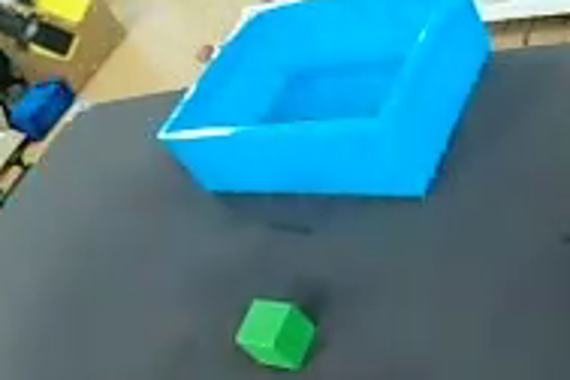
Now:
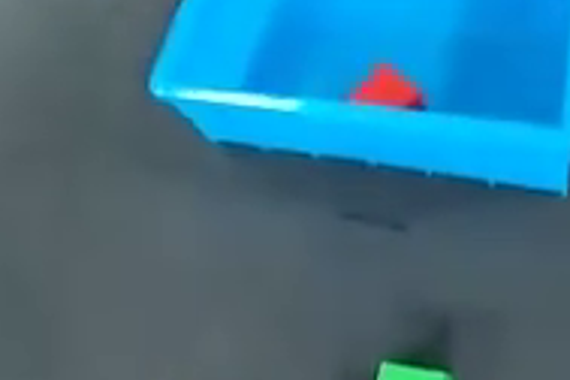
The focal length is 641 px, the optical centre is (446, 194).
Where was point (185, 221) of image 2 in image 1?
[179, 241]
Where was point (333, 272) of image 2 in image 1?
[258, 262]
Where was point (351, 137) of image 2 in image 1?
[275, 161]
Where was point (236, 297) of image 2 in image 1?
[195, 284]
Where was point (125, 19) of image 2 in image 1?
hidden
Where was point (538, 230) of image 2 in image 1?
[399, 222]
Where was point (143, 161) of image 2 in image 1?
[164, 208]
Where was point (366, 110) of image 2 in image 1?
[267, 127]
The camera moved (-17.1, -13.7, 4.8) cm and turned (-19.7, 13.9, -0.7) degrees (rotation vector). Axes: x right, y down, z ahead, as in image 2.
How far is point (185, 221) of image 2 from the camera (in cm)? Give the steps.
Match in image 1: (179, 241)
Lens distortion: too large to triangulate
Depth ≈ 35.6 cm
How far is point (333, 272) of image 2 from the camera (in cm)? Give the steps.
Match in image 1: (258, 262)
Lens distortion: too large to triangulate
Depth ≈ 32.9 cm
